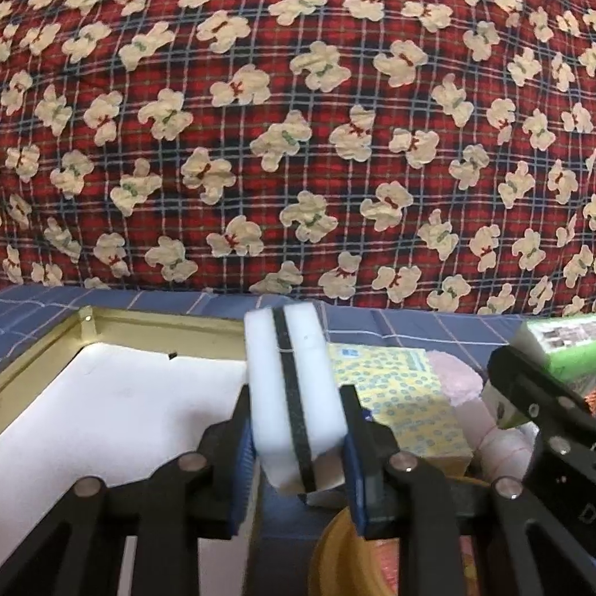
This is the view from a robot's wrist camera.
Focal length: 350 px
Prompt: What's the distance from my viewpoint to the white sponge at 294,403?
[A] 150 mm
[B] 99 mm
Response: B

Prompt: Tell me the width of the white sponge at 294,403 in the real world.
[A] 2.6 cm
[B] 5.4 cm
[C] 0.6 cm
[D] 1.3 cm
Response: A

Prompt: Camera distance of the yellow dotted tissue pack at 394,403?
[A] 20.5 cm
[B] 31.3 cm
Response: A

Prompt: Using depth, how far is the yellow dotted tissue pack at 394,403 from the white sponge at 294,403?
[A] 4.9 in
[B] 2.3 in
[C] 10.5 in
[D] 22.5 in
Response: A

